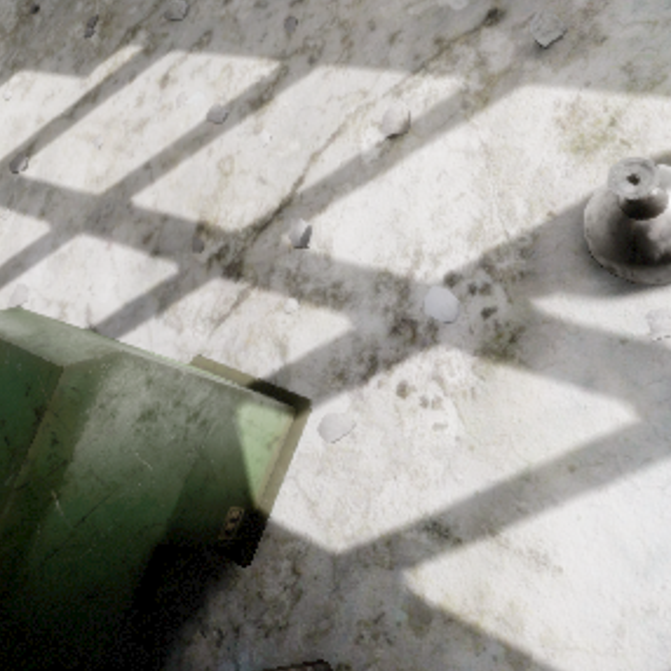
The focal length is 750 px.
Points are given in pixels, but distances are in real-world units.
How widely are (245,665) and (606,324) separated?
2276 mm

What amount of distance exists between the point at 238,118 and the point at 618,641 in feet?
11.6

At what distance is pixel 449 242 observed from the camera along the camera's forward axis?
3.59m

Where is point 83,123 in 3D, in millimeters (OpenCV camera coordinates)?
(-1714, -1479, 5475)

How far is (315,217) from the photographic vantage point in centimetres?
409

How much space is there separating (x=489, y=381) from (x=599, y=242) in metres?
0.76

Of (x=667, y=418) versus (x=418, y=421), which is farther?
(x=418, y=421)

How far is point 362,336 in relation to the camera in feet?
12.2

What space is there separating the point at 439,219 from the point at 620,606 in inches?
75.8

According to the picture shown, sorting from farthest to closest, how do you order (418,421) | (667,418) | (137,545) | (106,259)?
(106,259) → (418,421) → (137,545) → (667,418)

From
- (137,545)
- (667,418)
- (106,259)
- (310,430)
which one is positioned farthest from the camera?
(106,259)

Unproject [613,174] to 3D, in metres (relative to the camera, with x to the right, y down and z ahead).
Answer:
(1.05, -0.60, 2.72)

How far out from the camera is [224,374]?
4111 millimetres

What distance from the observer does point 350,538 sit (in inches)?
135

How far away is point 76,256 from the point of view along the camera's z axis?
510 centimetres

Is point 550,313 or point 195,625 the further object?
point 195,625

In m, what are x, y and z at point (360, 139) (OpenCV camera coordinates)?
(0.16, -1.06, 4.07)

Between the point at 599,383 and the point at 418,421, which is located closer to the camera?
the point at 599,383

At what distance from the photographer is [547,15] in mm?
3597

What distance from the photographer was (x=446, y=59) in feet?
12.8

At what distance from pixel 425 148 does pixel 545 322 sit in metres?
1.17

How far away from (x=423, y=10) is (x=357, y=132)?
0.76 m

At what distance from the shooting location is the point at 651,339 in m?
2.94
